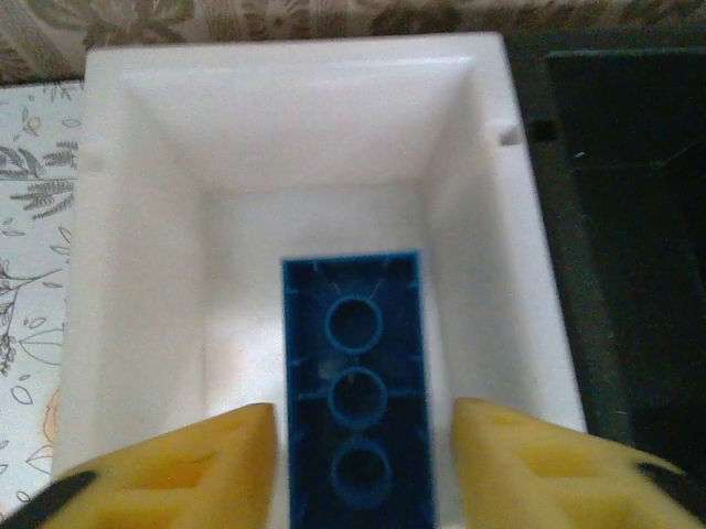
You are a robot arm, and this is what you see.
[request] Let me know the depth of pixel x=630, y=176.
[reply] 20.2 cm
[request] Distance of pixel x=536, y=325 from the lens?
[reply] 10.7 cm
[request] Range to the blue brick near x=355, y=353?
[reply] 10.0 cm
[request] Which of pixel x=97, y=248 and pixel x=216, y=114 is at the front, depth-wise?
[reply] pixel x=97, y=248
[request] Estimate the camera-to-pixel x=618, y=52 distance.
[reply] 12.8 cm
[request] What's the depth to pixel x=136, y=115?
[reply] 12.3 cm
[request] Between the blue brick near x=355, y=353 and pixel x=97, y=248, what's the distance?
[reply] 7.0 cm
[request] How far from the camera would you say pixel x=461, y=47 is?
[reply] 12.6 cm
